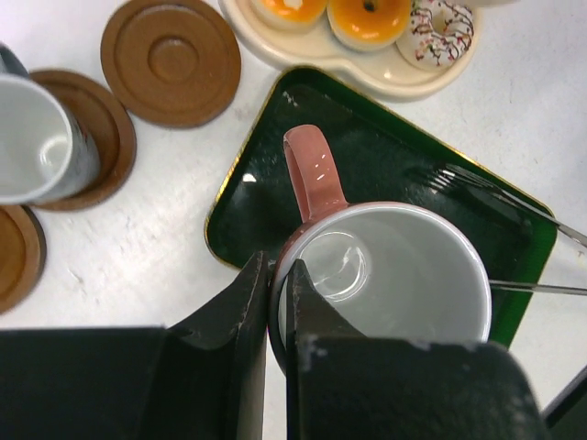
(1) depth from camera for the point at [475, 159]
Use a full sentence.
Solution: Measured from the camera, the point at [475, 159] is 36.0 cm away.
(2) closer to camera: the point at [502, 206] or the point at [357, 272]? Use a full sentence.
Solution: The point at [502, 206] and the point at [357, 272] differ in depth, and the closer of them is the point at [357, 272].
(3) Which is closest to the camera between the point at [393, 190] and the point at [330, 204]? Use a full sentence.
Solution: Between the point at [393, 190] and the point at [330, 204], the lens is nearest to the point at [330, 204].
(4) Depth reading at the point at [151, 228]? Use a full sentence.
Solution: The point at [151, 228] appears at a camera distance of 30.0 cm.
(5) the point at [175, 303] further than 17 cm from cam
Solution: yes
(6) Tell me how far it is between the point at [151, 228] and the point at [175, 303]. Use a full sentence.
Solution: The Euclidean distance from the point at [151, 228] to the point at [175, 303] measures 6.7 cm.
